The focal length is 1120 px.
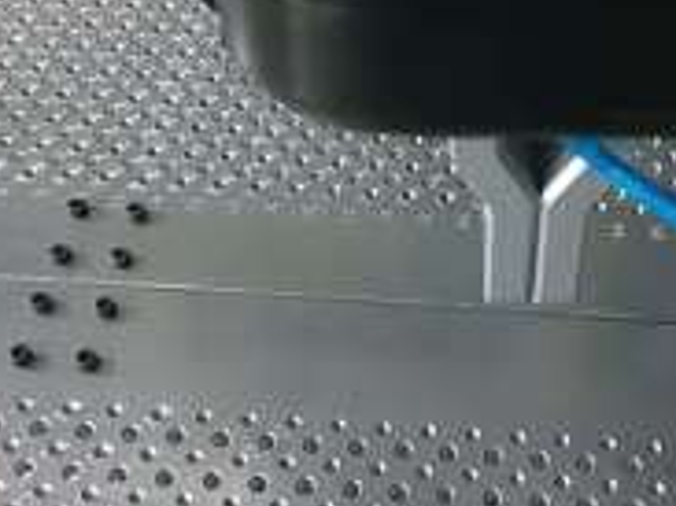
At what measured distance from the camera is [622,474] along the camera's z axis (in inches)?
18.83

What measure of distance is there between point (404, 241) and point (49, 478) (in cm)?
19.8

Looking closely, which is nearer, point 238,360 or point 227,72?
point 238,360

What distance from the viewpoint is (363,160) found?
0.603 meters

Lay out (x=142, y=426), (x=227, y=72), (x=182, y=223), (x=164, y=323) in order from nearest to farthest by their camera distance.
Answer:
(x=142, y=426)
(x=164, y=323)
(x=182, y=223)
(x=227, y=72)

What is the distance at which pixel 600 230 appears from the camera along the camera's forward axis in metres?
0.565

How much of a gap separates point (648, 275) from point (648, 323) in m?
0.029

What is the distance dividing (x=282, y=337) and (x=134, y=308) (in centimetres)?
7.4

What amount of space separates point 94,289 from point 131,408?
0.072m

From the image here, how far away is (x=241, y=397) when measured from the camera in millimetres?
515

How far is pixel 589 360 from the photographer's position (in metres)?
0.516

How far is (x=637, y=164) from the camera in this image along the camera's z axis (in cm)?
59.2

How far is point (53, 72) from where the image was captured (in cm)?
66.0

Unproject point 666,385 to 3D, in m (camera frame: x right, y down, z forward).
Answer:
(0.150, 0.061, 0.505)

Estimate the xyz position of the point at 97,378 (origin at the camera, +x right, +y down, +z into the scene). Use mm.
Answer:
(-108, 57, 526)

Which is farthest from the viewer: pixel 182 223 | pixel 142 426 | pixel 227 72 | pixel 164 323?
pixel 227 72

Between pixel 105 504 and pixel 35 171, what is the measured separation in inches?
7.99

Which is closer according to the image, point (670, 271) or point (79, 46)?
point (670, 271)

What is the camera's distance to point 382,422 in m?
0.502

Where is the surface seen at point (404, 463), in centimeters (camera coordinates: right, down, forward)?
(2.9, 9.1, 48.8)

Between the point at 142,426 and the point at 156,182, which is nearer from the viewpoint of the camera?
the point at 142,426

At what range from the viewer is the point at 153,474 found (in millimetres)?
494

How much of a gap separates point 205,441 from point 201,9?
11.83 inches
